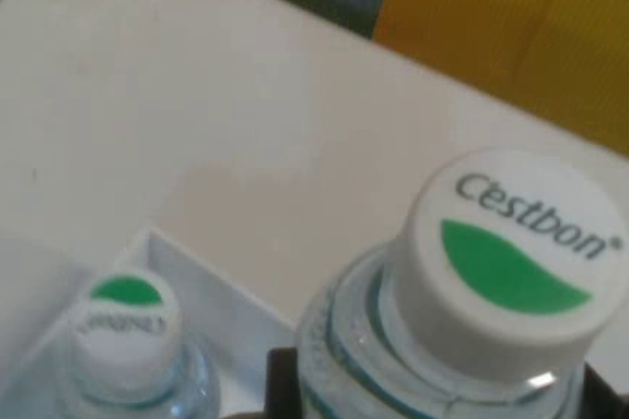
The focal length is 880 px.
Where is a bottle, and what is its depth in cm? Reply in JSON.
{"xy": [135, 381], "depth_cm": 27.4}
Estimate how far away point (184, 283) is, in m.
0.420
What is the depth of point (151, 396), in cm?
29.1
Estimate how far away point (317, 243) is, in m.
0.506
